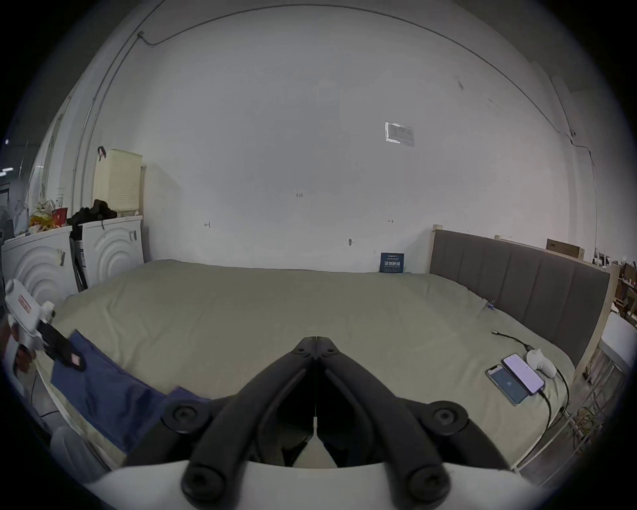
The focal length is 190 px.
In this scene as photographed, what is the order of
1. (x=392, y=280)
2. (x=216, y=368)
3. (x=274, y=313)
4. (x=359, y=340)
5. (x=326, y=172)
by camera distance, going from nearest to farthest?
(x=216, y=368), (x=359, y=340), (x=274, y=313), (x=392, y=280), (x=326, y=172)

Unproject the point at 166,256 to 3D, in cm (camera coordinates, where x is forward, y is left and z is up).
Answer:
(118.1, 121.2, -1.1)

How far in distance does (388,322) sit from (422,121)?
1.401m

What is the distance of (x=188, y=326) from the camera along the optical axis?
0.453 m

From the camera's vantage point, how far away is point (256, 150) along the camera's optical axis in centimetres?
106.3

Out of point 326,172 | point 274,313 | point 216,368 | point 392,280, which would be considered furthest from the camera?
point 326,172

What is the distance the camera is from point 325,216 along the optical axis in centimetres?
116.1

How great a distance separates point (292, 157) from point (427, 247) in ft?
3.641

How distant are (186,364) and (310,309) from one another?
0.434 m

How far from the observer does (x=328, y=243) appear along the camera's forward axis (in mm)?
1195

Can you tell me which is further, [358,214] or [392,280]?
[358,214]

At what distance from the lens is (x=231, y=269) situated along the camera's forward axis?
107.9cm

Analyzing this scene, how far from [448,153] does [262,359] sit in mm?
1665

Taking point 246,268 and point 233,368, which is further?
point 246,268

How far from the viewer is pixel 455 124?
101.5 centimetres

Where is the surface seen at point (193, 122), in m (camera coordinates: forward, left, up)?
(0.979, 0.947, 1.005)

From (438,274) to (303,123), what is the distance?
1305mm

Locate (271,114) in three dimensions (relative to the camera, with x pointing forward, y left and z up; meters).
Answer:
(1.009, 0.315, 0.947)

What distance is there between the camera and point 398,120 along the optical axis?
103.0cm

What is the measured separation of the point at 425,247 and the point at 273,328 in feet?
3.836

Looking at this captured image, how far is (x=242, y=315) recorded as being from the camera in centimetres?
56.4

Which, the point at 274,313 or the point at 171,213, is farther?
the point at 171,213

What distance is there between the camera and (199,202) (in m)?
1.114
